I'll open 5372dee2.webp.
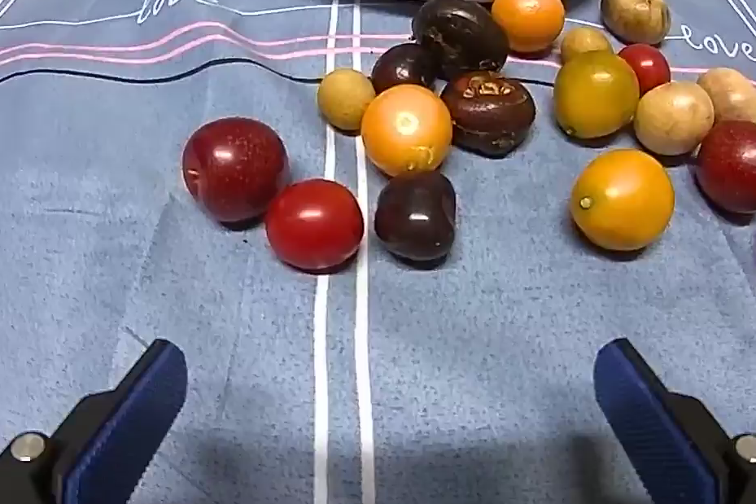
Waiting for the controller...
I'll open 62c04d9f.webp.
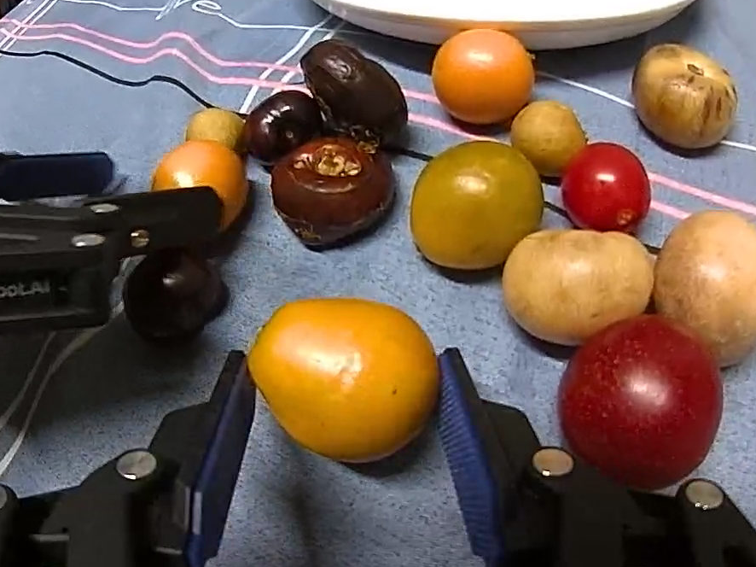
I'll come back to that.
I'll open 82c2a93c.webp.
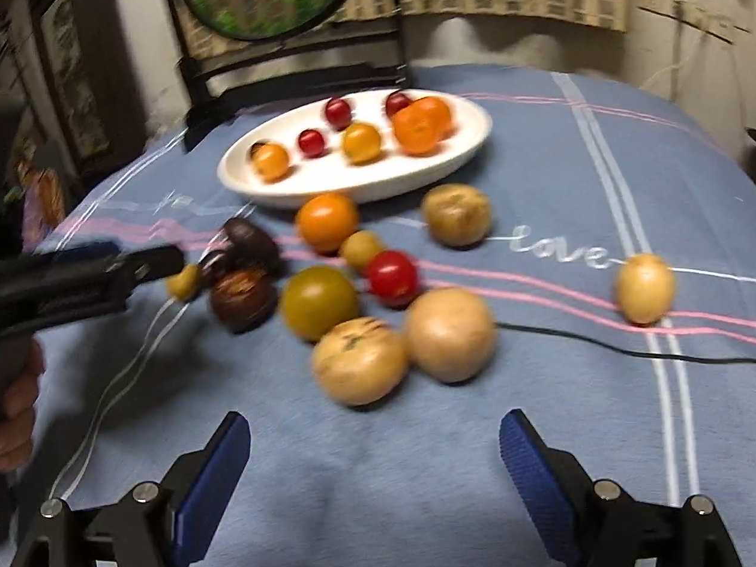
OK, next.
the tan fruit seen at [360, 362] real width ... 0.04 m
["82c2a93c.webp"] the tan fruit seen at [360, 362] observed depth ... 0.15 m
